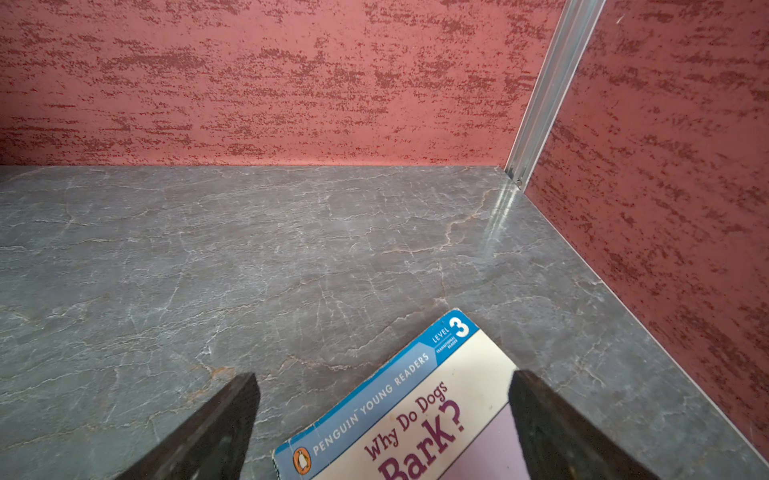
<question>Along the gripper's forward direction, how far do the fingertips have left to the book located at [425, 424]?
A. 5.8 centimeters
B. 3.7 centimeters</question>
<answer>B.</answer>
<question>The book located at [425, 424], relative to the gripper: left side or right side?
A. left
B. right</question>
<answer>B.</answer>
